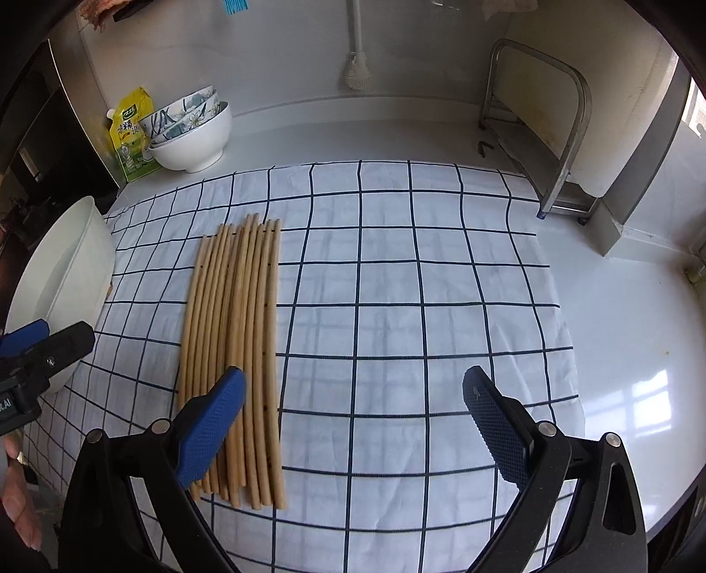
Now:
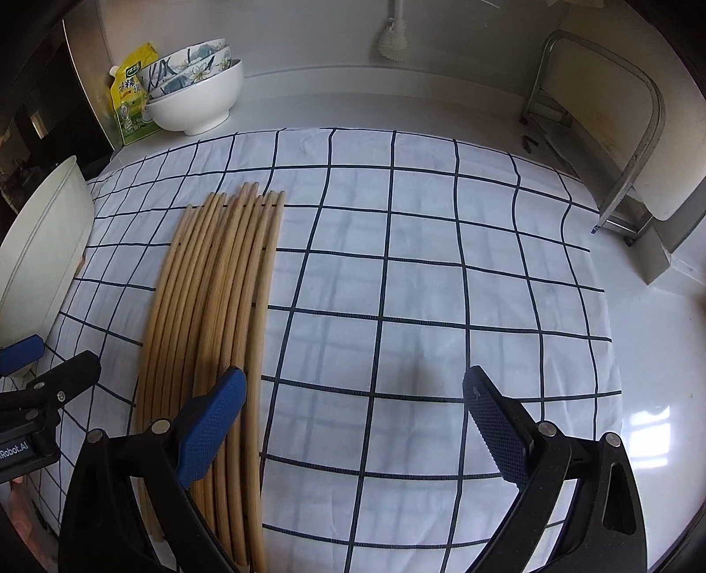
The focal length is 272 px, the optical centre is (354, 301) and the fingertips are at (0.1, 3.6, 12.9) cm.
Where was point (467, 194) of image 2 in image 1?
[423, 203]
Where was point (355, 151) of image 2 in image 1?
[331, 181]
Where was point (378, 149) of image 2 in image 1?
[348, 178]
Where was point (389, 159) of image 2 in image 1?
[357, 185]
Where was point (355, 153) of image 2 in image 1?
[331, 183]
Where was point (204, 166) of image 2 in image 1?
[211, 202]
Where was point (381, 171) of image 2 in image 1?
[352, 195]
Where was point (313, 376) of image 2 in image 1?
[312, 349]
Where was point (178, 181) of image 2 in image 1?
[191, 215]
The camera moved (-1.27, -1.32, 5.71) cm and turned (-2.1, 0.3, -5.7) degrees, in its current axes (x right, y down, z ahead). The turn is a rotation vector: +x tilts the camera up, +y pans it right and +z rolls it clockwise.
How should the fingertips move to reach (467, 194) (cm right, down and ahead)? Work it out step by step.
Match in image 1: (423, 203)
Lens distortion: too large to triangulate
Estimated depth ≈ 17.6 cm
Right of the camera ≈ 8.2 cm
Down from the camera ≈ -7.8 cm
From the fingertips = (right, down, depth) - fingertips = (8.2, -7.8, 17.6) - (0.1, 3.6, 12.9) = (8.1, -11.4, 4.7) cm
If I closed now, would that point be between the fingertips? no
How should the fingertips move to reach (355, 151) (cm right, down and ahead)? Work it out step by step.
Match in image 1: (331, 181)
Lens distortion: too large to triangulate
Estimated depth ≈ 18.1 cm
Right of the camera ≈ 0.1 cm
Down from the camera ≈ -11.2 cm
From the fingertips = (right, down, depth) - fingertips = (0.1, -11.2, 18.1) - (0.1, 3.6, 12.9) = (0.0, -14.8, 5.2) cm
If I closed now, would that point be between the fingertips? no
